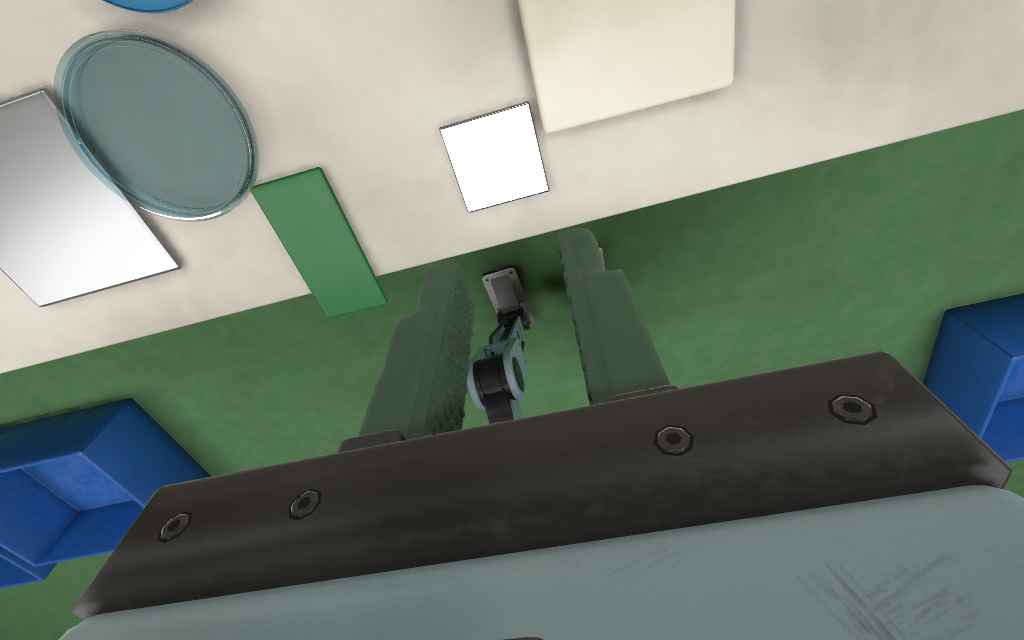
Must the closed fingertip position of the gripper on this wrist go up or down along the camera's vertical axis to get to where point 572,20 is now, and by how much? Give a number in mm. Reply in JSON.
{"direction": "up", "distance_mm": 140}

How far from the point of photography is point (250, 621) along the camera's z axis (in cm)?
5.2

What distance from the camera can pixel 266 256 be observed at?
0.328m

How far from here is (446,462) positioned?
0.212ft

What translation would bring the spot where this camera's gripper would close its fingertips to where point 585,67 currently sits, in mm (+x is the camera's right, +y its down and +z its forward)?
(40, -123, 104)

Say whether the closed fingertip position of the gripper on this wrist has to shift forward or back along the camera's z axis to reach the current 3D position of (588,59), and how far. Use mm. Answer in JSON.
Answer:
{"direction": "forward", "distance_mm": 102}

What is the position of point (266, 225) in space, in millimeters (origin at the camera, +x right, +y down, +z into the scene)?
(-165, -64, 315)

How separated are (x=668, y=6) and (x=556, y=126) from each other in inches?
3.14

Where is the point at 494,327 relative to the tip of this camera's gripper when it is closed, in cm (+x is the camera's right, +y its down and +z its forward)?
(-5.1, 3.7, 119.5)

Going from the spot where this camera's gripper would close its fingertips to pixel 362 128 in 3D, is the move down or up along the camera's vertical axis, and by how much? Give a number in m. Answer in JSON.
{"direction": "up", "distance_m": 0.100}

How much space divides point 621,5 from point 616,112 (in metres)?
0.051

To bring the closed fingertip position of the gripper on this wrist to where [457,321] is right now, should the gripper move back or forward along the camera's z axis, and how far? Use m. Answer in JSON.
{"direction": "back", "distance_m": 0.019}

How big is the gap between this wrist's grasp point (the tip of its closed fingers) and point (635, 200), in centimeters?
18.9

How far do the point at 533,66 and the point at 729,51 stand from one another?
10.6 cm

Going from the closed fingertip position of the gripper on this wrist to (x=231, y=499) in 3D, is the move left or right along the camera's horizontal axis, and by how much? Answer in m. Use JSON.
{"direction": "left", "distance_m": 0.042}

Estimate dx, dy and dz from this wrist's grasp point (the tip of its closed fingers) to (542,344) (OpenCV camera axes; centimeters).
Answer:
(9.0, 8.8, 123.3)

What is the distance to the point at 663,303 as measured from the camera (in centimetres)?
131.1

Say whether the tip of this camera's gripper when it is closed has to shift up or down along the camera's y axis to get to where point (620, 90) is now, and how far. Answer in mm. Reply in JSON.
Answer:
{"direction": "up", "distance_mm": 113}

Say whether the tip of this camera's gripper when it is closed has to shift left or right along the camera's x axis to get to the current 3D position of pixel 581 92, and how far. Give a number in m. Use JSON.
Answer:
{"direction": "right", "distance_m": 0.038}

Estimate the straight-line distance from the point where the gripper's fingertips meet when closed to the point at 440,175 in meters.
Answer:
0.172
